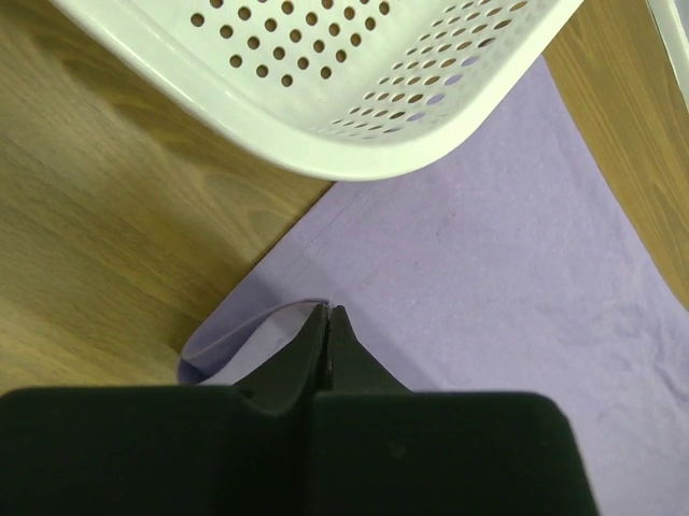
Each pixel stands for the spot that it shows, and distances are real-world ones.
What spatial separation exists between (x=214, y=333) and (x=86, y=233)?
0.236ft

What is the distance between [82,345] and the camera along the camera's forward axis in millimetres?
182

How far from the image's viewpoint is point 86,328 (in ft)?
0.596

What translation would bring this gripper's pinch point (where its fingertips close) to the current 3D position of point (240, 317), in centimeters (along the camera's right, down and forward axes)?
(-4.7, 0.9, 6.3)

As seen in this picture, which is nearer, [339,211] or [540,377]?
[339,211]

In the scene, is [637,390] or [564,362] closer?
[564,362]

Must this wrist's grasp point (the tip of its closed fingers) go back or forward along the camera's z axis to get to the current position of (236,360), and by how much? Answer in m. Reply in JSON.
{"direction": "forward", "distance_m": 0.058}

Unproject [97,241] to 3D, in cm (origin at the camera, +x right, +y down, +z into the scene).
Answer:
(-10.7, -0.9, 17.8)

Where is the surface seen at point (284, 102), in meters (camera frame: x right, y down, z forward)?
(-0.030, -0.076, 0.199)

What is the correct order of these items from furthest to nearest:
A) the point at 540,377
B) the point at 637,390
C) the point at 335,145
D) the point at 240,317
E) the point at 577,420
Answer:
the point at 637,390
the point at 577,420
the point at 540,377
the point at 240,317
the point at 335,145

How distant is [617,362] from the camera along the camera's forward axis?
0.374m

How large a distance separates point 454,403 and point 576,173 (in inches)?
12.78

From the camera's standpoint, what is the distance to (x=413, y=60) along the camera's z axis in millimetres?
199

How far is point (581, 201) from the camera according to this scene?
31.3cm

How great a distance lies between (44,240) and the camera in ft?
0.557

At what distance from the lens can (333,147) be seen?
12.6 centimetres

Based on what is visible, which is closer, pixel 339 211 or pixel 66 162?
pixel 66 162

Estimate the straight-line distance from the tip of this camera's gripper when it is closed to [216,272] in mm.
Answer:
79

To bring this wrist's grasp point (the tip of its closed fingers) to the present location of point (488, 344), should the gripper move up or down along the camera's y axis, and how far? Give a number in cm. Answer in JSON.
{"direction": "down", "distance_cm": 3.8}

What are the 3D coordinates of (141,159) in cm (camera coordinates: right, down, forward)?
(-8.9, -4.5, 18.1)

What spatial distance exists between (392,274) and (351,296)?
1.13 inches

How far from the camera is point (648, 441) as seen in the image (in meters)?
0.425

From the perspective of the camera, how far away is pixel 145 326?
19.3 centimetres

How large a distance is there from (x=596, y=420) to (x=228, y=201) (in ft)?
1.222

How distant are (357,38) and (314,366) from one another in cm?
18.3

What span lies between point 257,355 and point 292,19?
160 millimetres

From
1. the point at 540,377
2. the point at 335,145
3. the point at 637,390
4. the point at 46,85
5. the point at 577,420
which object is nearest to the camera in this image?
the point at 335,145
